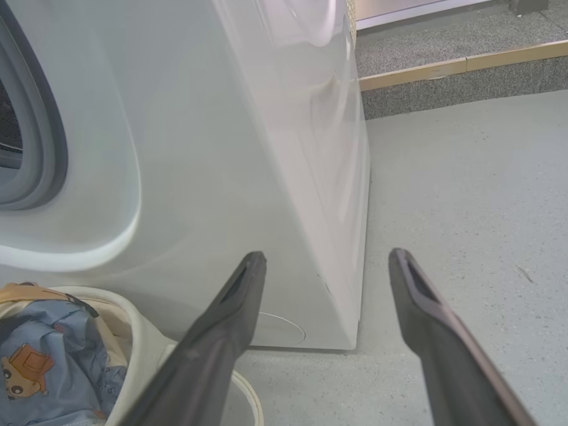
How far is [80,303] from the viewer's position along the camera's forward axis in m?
0.317

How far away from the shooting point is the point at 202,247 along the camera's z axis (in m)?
0.280

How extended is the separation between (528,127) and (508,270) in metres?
0.391

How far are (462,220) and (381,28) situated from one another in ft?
2.241

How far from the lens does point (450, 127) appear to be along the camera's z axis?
2.296ft

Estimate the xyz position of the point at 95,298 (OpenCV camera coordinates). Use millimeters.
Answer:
(-213, 98, 380)

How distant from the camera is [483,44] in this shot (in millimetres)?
683

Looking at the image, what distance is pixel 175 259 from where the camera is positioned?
1.000 ft

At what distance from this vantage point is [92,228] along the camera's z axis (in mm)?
335

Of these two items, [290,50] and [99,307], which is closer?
[290,50]

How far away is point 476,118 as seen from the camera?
0.691 meters

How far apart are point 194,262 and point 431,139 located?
2.021ft

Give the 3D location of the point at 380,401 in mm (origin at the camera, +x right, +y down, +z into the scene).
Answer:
(115, 229, 361)

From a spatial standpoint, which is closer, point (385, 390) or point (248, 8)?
point (248, 8)

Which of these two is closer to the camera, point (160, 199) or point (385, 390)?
point (160, 199)

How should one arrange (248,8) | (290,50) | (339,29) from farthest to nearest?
(339,29) > (290,50) > (248,8)

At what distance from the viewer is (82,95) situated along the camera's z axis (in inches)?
8.33

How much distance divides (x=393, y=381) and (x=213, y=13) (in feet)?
1.354

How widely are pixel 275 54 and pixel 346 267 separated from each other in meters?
0.247

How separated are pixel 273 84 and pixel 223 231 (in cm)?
11.8

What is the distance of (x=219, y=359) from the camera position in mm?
72

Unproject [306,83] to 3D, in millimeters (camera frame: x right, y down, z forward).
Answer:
(20, -112, 271)

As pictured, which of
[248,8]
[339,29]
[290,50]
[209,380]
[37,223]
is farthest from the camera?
[339,29]
